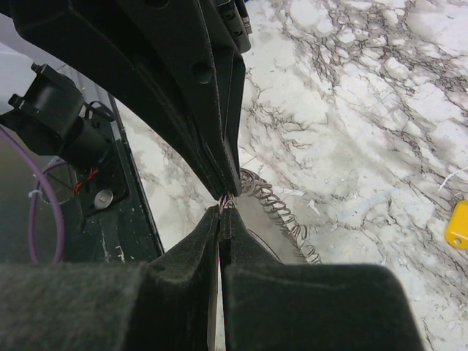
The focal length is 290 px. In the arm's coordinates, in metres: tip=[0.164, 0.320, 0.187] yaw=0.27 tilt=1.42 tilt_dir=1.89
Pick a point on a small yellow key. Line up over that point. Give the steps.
Small yellow key: pixel (457, 229)
Spot straight below the gripper: (273, 277)
Offset right in the image ≈ 0.173 m
Offset up in the image ≈ 0.029 m
Image right, in the arm's axes = (cos(yaw), sin(yaw)) = (cos(0.27), sin(0.27)) = (0.964, 0.267)
Image up, in the arm's axes = (-sin(yaw), cos(yaw)) = (-0.267, 0.964)
Move = offset right × image right + offset up × image up = 0.173 × (0.964, 0.267) + 0.029 × (-0.267, 0.964) = (0.159, 0.074) m
Target = tip + move = (0.164, 0.320) + (0.159, 0.074) = (0.323, 0.394) m
Distance to move = √(0.159² + 0.074²) = 0.175 m
Lined up already (within 0.02 m)? 0.175 ≥ 0.02, so no
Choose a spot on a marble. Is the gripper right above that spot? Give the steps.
Marble: pixel (355, 123)
Spot straight below the gripper: (273, 277)
Offset right in the image ≈ 0.113 m
Offset up in the image ≈ 0.169 m
Image right, in the arm's axes = (cos(yaw), sin(yaw)) = (cos(0.27), sin(0.27)) = (0.964, 0.267)
Image up, in the arm's axes = (-sin(yaw), cos(yaw)) = (-0.267, 0.964)
Move = offset right × image right + offset up × image up = 0.113 × (0.964, 0.267) + 0.169 × (-0.267, 0.964) = (0.064, 0.193) m
Target = tip + move = (0.164, 0.320) + (0.064, 0.193) = (0.228, 0.513) m
Distance to move = √(0.064² + 0.193²) = 0.203 m
Lined up (within 0.02 m)? 0.203 ≥ 0.02, so no
